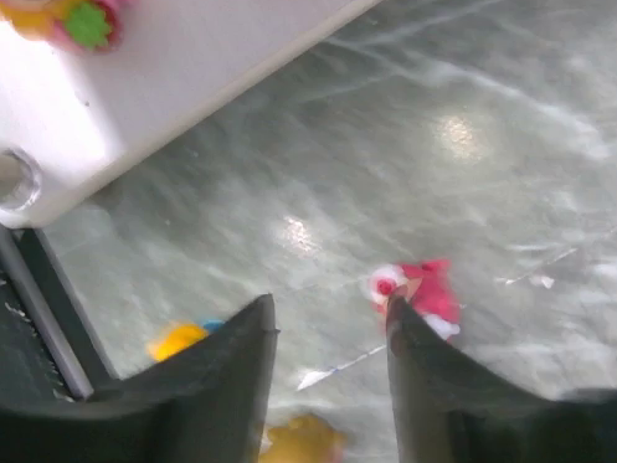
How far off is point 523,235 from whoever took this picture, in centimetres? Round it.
25
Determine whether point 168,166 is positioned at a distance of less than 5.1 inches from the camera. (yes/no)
No
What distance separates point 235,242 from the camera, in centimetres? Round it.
29
